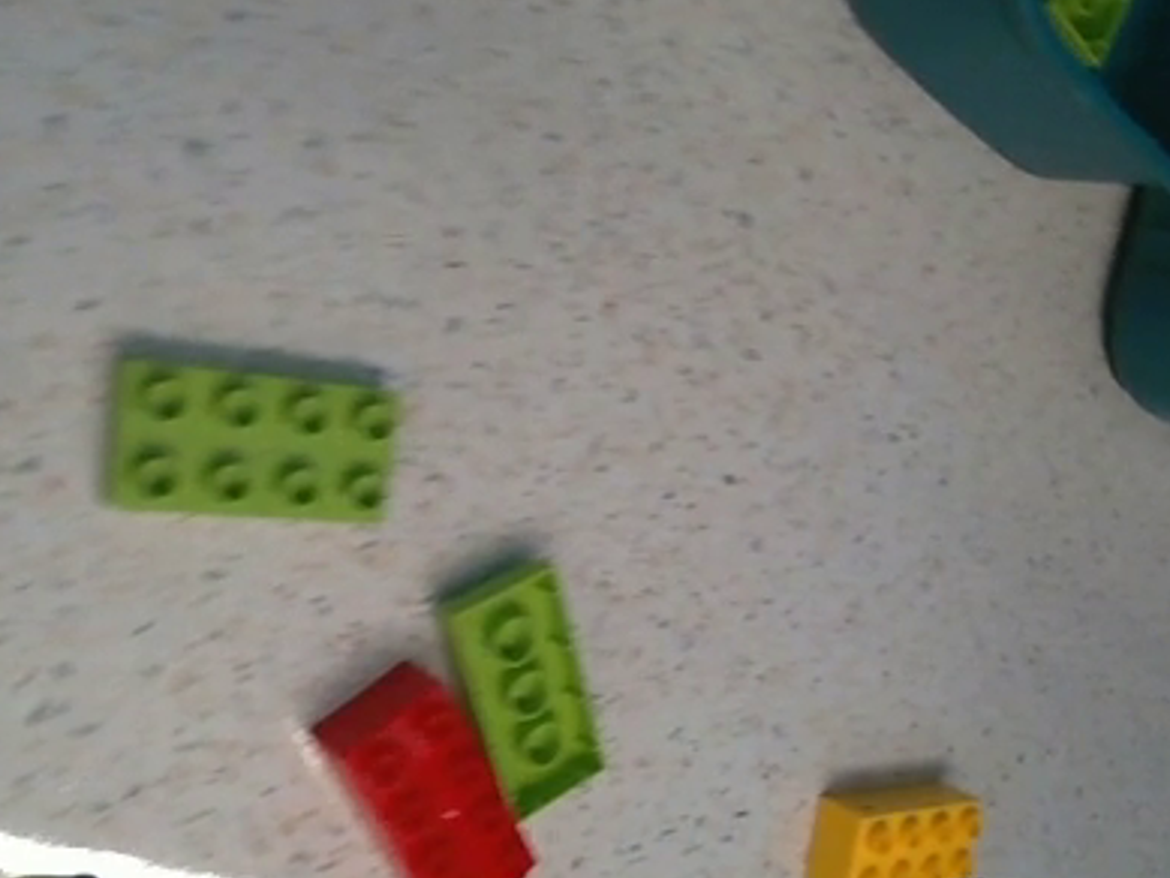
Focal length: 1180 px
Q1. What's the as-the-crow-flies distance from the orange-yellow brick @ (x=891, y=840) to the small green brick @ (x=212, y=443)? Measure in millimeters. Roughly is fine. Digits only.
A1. 265

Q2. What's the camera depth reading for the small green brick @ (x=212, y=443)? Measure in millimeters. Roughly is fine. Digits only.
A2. 248

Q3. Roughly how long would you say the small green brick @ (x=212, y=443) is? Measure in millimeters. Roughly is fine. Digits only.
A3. 62

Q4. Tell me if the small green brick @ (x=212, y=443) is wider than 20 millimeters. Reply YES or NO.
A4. YES.

